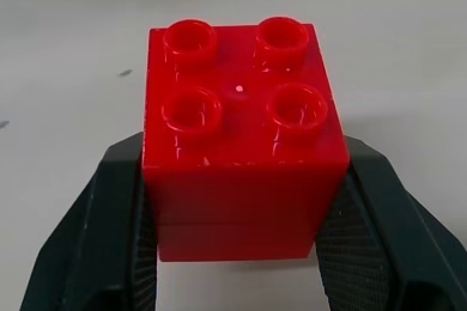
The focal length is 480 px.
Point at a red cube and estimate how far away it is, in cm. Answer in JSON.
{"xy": [246, 158], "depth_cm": 7.1}
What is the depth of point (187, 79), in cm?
8.1
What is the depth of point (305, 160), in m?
0.071
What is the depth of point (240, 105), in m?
0.077
